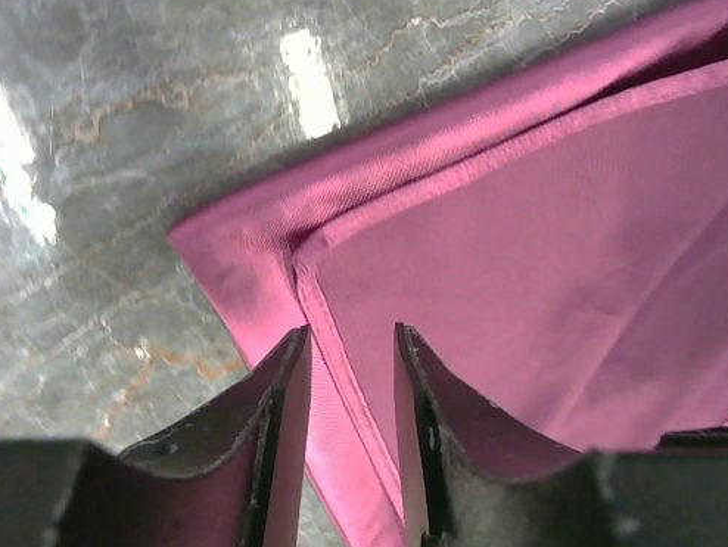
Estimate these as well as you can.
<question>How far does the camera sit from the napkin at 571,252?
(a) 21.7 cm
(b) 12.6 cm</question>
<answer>a</answer>
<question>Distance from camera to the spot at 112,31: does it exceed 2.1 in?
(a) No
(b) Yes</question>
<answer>b</answer>
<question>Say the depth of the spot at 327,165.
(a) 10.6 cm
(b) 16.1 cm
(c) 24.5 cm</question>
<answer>b</answer>
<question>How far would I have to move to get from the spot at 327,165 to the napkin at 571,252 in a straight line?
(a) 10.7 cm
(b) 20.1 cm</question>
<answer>a</answer>
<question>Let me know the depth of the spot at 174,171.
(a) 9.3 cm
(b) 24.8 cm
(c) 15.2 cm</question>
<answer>c</answer>
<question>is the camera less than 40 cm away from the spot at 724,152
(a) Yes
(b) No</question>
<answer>a</answer>
